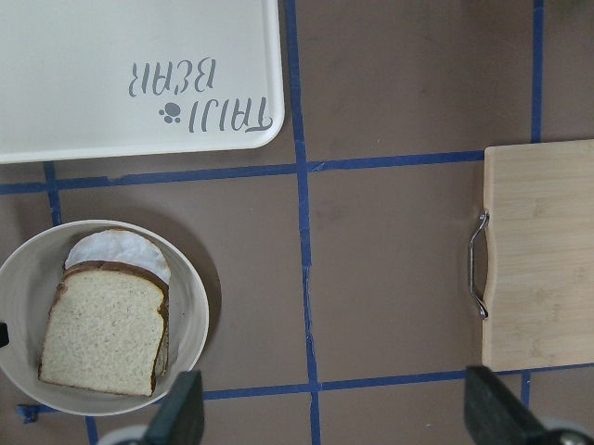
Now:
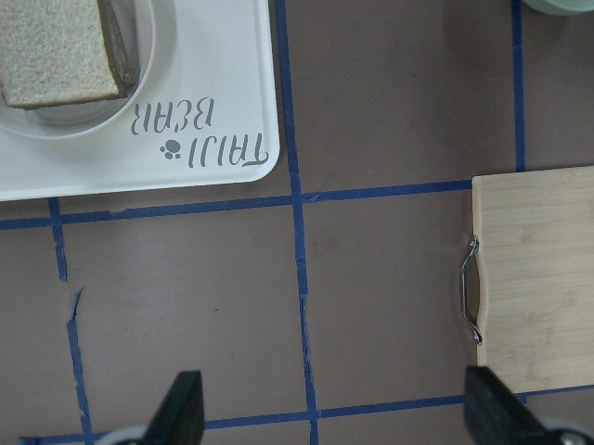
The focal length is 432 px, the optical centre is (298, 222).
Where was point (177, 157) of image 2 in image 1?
[177, 121]
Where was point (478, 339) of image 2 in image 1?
[484, 315]
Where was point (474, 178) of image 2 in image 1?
[487, 148]
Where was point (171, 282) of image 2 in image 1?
[171, 251]
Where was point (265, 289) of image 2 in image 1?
[268, 260]
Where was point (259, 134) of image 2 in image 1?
[263, 99]
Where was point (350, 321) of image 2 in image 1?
[354, 294]
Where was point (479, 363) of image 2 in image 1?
[484, 339]
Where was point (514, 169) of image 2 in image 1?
[529, 139]
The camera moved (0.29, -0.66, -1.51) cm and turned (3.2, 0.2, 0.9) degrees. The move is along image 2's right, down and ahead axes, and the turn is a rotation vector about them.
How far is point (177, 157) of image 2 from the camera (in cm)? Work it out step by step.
Match in image 1: (177, 121)
Lens distortion: small
Without the rotation = (177, 121) rotated by (-3.2, -0.2, -0.9) degrees = (175, 148)
Parallax in y = 148 - 157 = -9 px, too small to triangulate
Depth by eye ≈ 43.3 cm
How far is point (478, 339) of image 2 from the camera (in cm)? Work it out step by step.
Match in image 1: (484, 315)
Lens distortion: small
Without the rotation = (484, 315) rotated by (-3.2, -0.2, -0.9) degrees = (486, 337)
Parallax in x = 486 - 478 = 8 px, too small to triangulate
Depth by eye ≈ 46.3 cm
